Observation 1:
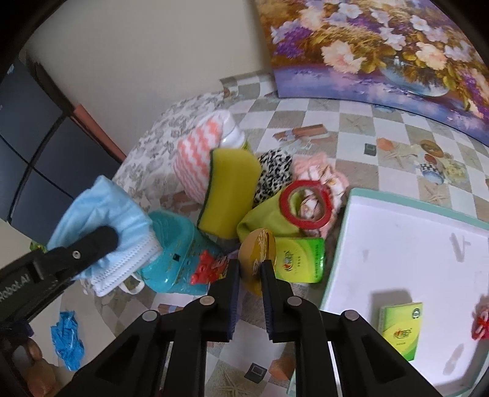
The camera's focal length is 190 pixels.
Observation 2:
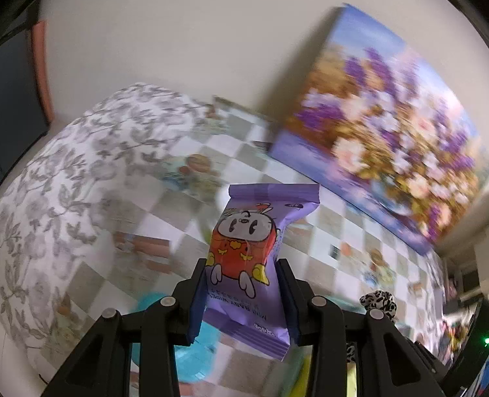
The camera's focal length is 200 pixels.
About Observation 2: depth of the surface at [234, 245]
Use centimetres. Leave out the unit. 9.8
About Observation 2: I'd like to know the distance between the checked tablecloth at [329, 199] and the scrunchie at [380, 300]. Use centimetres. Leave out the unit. 27.5
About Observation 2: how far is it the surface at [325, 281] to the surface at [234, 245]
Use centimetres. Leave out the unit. 27.3
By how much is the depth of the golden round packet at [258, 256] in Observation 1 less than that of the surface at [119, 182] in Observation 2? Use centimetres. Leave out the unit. 16.6
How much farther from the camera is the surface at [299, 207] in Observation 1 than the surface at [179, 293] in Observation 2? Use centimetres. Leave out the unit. 13.1
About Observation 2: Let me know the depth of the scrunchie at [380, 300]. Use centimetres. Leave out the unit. 15.6
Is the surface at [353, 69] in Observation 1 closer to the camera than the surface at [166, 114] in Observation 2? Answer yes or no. Yes.
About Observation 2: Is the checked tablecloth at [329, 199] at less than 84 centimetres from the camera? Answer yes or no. Yes.
